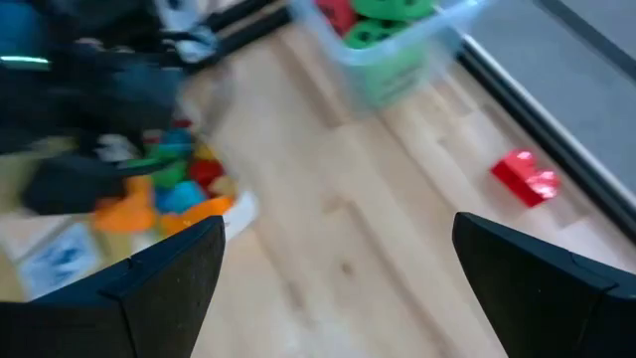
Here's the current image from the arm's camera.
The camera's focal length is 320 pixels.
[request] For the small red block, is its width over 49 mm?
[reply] No.
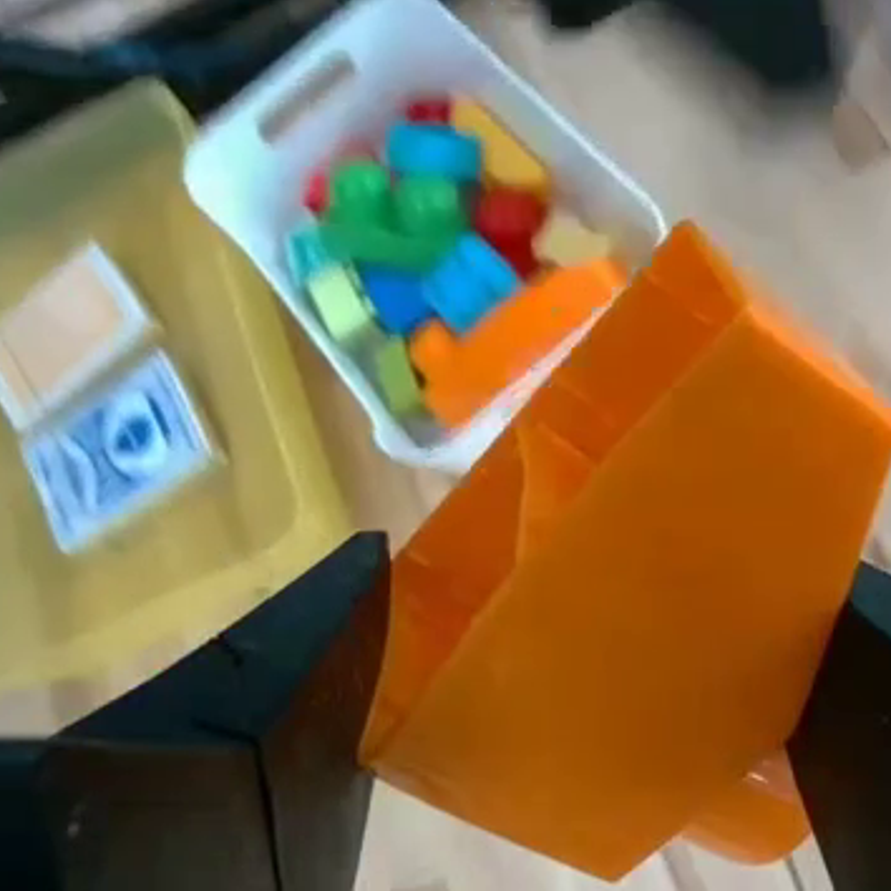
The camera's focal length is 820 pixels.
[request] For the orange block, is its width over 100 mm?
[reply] No.
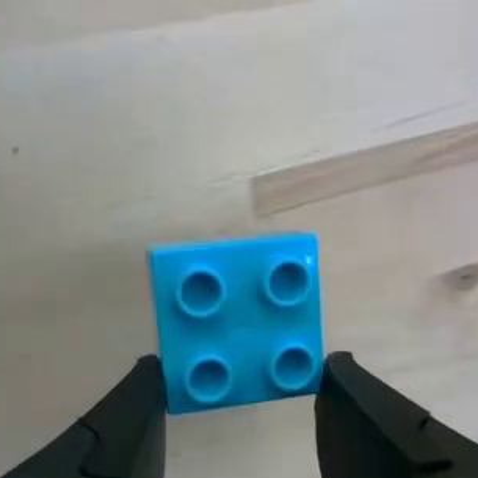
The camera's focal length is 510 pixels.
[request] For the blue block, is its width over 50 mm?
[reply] No.
